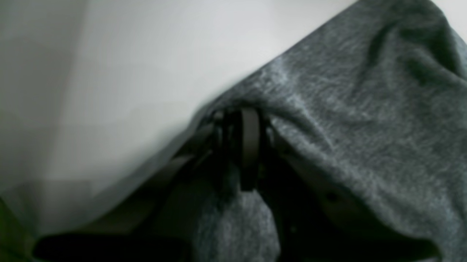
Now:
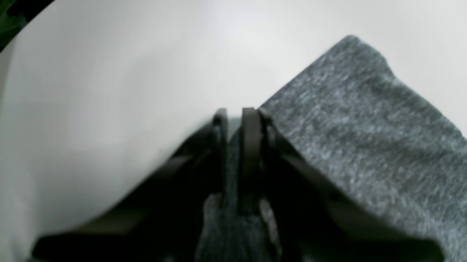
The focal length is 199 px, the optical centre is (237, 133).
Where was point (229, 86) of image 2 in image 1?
out of view
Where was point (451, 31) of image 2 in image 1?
out of view
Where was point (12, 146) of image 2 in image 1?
out of view
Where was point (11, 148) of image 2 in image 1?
out of view
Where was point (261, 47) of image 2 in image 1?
out of view
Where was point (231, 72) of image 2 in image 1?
out of view
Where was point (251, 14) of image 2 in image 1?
out of view
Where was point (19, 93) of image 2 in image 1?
out of view
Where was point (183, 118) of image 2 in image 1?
out of view
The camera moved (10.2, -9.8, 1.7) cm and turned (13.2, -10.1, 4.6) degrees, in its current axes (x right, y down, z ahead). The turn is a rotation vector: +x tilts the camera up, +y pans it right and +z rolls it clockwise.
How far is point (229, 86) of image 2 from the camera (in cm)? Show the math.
Match in image 1: out of view, so can't triangulate
Estimated depth ≈ 13.2 cm
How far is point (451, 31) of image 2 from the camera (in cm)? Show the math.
Match in image 1: out of view, so can't triangulate
Estimated depth ≈ 13.8 cm
